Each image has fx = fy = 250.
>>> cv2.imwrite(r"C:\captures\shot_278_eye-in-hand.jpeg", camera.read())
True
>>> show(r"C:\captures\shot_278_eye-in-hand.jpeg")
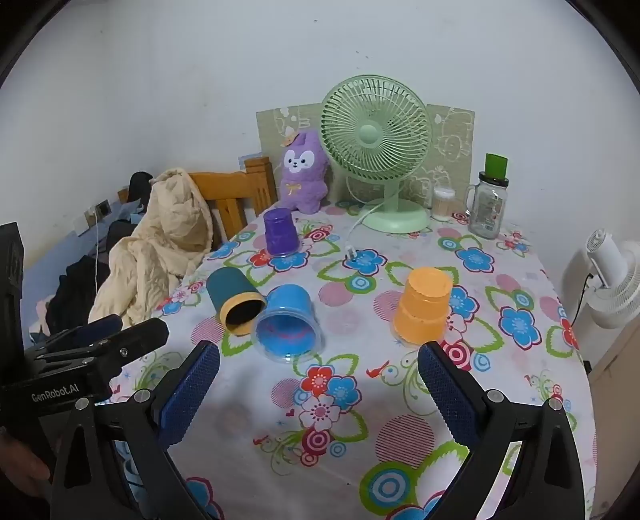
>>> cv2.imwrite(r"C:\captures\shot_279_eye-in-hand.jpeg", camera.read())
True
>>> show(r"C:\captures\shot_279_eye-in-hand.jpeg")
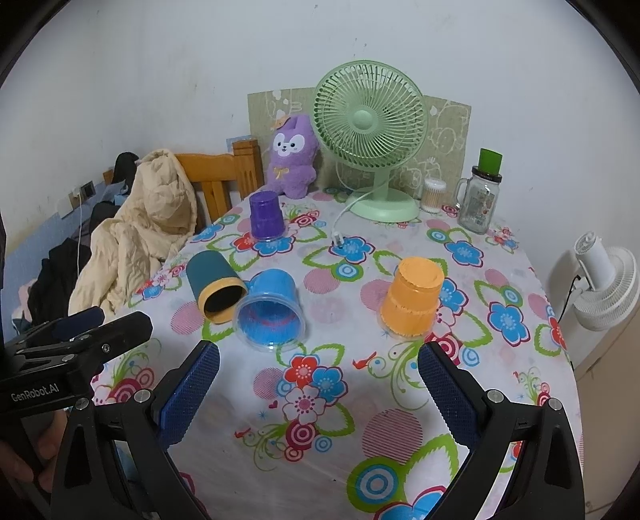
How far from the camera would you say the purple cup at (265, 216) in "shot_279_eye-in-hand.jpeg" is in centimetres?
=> approx. 41.8 centimetres
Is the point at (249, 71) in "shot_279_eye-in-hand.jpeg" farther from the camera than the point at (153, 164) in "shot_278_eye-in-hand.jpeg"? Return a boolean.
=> false
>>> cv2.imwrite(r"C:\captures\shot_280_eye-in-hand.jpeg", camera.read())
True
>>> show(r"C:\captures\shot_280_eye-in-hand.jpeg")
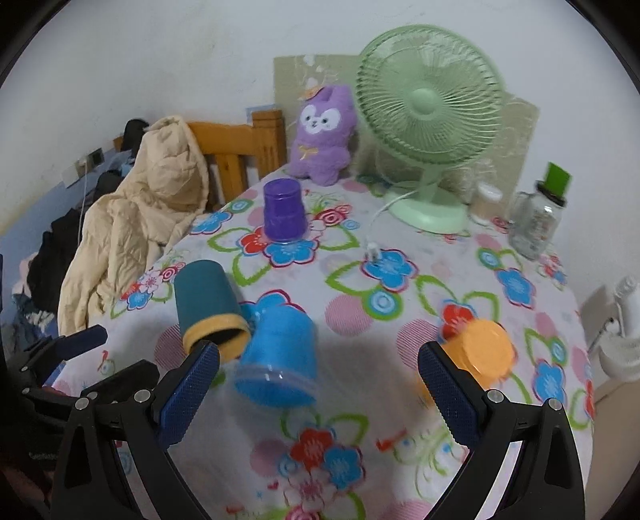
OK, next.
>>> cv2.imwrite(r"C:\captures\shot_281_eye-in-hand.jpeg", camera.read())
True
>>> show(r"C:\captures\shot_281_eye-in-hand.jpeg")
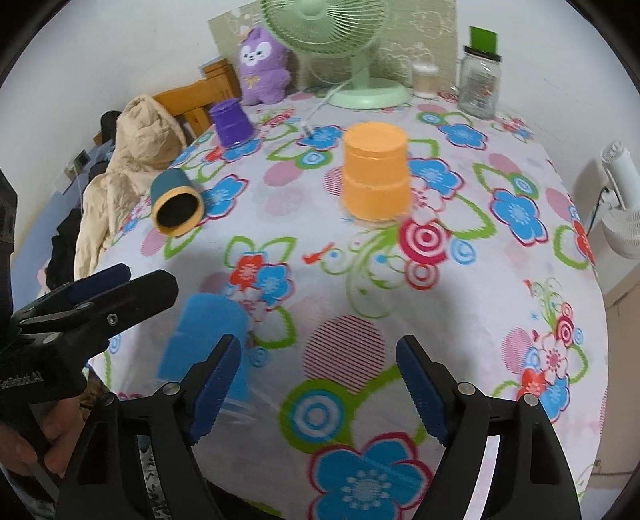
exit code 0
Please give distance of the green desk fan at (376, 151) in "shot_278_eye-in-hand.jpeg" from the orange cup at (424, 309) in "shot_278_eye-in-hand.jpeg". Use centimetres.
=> approx. 28.7 centimetres
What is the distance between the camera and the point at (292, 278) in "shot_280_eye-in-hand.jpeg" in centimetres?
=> approx. 30.6 centimetres
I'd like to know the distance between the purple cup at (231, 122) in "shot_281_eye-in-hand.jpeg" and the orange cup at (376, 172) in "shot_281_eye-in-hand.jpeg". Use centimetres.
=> approx. 29.6 centimetres
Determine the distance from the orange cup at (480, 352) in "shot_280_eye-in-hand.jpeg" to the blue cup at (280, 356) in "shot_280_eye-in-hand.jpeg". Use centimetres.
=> approx. 14.6 centimetres
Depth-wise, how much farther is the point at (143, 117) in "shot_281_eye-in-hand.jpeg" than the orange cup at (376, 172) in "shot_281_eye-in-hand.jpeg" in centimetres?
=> approx. 33.4 centimetres
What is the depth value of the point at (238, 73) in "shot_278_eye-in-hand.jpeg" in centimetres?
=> approx. 52.4 centimetres
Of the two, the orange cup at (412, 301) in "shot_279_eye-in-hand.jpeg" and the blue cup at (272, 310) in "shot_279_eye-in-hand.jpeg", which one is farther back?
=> the blue cup
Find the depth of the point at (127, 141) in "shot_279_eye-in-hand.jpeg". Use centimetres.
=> approx. 71.4 centimetres
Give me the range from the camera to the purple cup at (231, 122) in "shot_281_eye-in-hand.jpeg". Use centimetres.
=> approx. 33.0 centimetres
